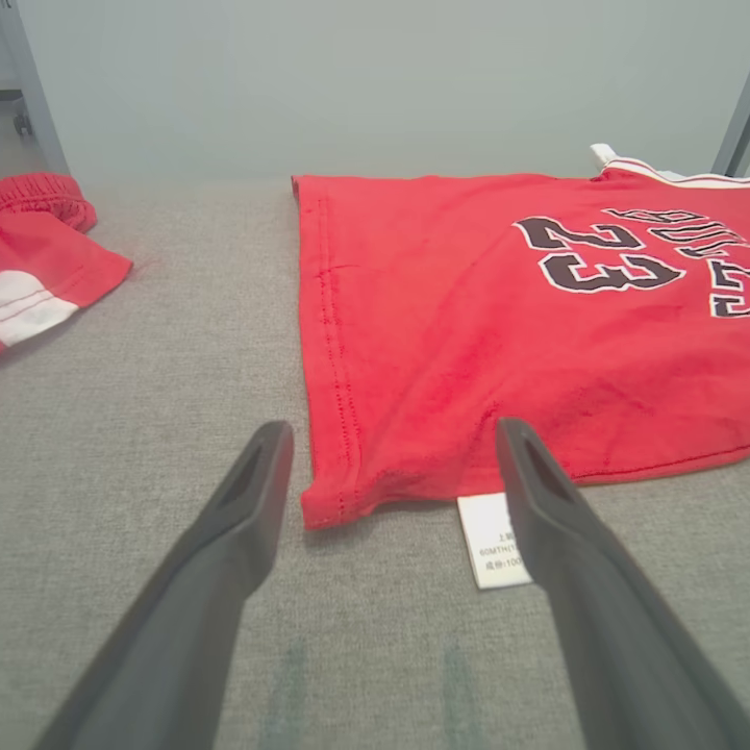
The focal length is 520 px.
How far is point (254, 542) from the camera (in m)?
0.08
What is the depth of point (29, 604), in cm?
15.5
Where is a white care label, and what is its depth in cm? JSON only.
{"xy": [483, 511], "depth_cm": 17.9}
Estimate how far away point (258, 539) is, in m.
0.08
